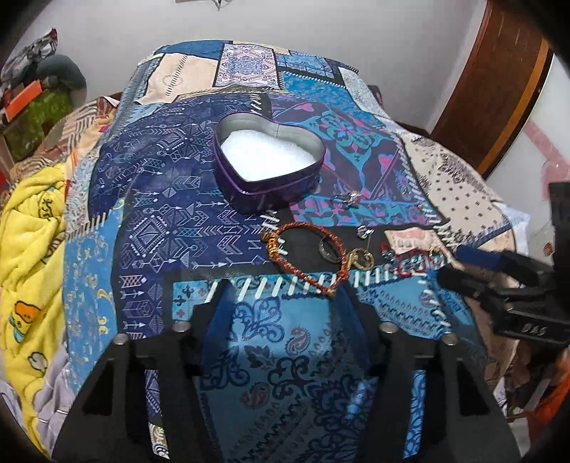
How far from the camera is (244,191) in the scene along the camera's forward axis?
0.148m

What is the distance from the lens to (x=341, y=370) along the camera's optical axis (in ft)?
0.352

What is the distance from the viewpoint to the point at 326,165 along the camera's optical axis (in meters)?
0.227

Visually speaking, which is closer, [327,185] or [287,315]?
[287,315]

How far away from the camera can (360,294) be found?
0.143 meters

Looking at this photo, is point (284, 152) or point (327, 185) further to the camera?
point (327, 185)

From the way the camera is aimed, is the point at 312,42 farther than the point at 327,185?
Yes

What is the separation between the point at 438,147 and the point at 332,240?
0.307m

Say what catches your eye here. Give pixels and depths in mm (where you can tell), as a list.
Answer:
- yellow blanket (32, 228)
- wooden door (499, 82)
- red-and-gold braided bracelet (305, 256)
- purple heart-shaped tin (269, 161): 176 mm
- dark ring (329, 249)
- green box (39, 106)

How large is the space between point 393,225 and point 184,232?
18.7 centimetres

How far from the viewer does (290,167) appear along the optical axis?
0.180 meters

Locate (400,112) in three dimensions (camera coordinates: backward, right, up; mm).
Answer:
(-1597, 1048, 1081)

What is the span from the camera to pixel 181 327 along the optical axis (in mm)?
71

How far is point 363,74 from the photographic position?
1266 millimetres

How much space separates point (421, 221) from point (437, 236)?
0.027m

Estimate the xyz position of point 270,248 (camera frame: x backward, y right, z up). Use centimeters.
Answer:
(-14.5, -1.0, -1.2)

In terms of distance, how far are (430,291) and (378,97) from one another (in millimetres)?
1617

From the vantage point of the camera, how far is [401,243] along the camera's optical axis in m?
0.185
